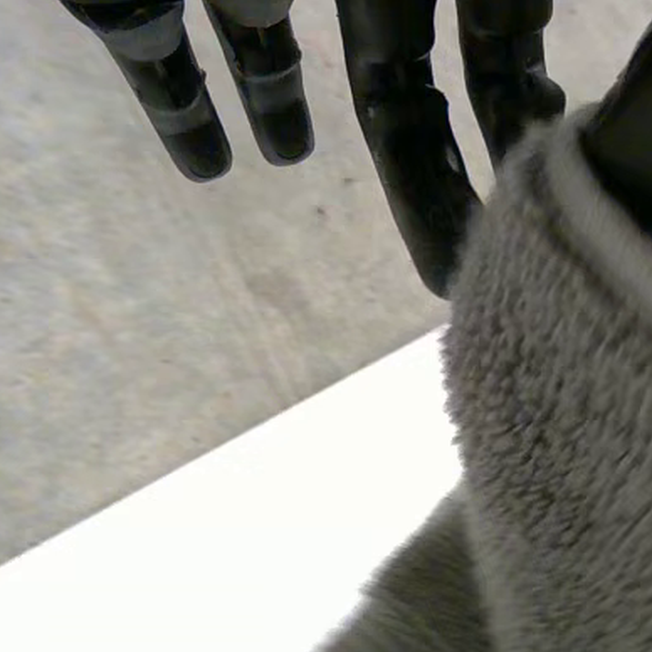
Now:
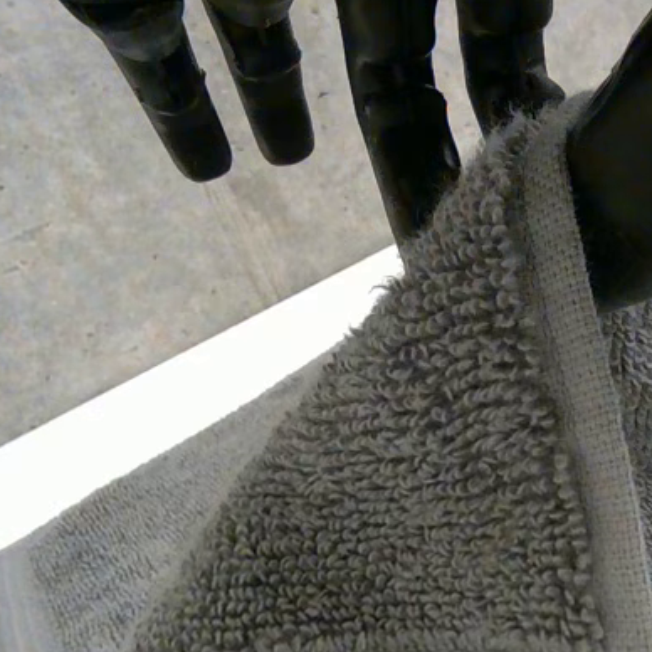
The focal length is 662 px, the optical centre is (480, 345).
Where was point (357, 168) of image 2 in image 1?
[384, 256]
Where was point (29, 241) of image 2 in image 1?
[34, 352]
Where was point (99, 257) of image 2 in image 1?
[107, 366]
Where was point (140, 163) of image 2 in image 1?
[151, 266]
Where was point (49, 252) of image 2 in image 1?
[55, 363]
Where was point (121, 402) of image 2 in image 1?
[119, 523]
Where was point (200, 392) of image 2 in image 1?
[192, 523]
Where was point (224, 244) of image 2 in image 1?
[239, 345]
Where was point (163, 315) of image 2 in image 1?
[174, 421]
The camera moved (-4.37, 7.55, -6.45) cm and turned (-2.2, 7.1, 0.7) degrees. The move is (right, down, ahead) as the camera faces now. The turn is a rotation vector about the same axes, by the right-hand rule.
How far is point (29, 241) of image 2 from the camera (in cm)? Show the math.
In image 1: (34, 352)
Lens distortion: small
Without the rotation = (34, 352) rotated by (2.2, -7.1, -0.7) degrees = (-97, 333)
Shift in x = -97 - 29 = -126 px
Pixels from centre = -97 - 480 = -577 px
Depth = (focal length * move right - pixels from centre * move ahead) / shift = (662 * (-4.37) - (-577) * (-6.45)) / (-126) = (-2892.94 - 3721.65) / (-126) = -6614.59 / (-126) = 52.5 cm
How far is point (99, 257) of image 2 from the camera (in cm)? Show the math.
In image 1: (107, 366)
Lens distortion: small
Without the rotation = (107, 366) rotated by (2.2, -7.1, -0.7) degrees = (-9, 347)
Shift in x = -9 - 99 = -108 px
Pixels from centre = -9 - 480 = -489 px
Depth = (focal length * move right - pixels from centre * move ahead) / shift = (662 * (-4.37) - (-489) * (-6.45)) / (-108) = (-2892.94 - 3154.05) / (-108) = -6046.99 / (-108) = 56.0 cm
